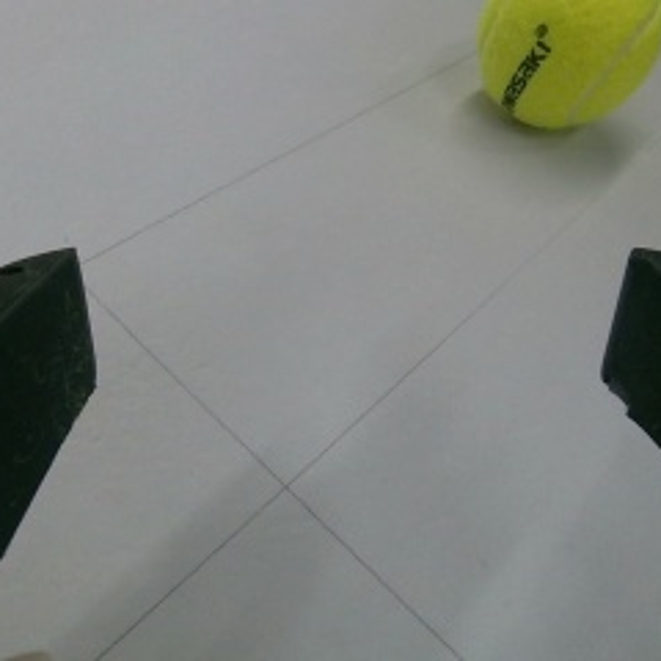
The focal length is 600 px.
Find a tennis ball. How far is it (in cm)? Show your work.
Location: (568, 50)
Edges: (483, 64), (651, 64)
Apparent span = 651 - 483 = 168 px
True span ~ 5.8 cm
Depth = focal length * true span / apparent span = 600 * 5.8 / 168 = 20.7 cm
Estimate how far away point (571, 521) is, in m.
0.141
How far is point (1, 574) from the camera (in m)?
0.120
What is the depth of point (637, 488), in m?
0.148
